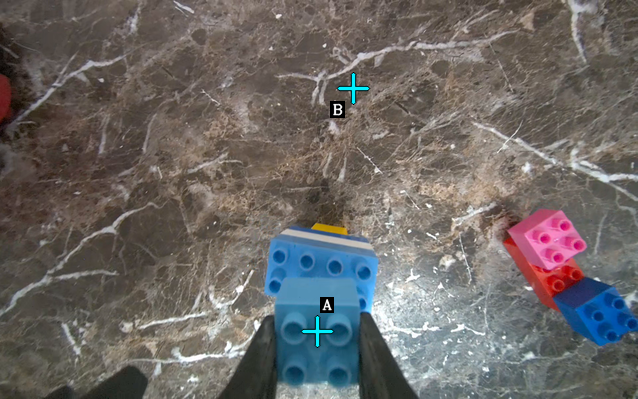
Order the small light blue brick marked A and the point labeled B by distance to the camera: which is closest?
The small light blue brick marked A
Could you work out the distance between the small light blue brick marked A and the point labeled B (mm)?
206 mm
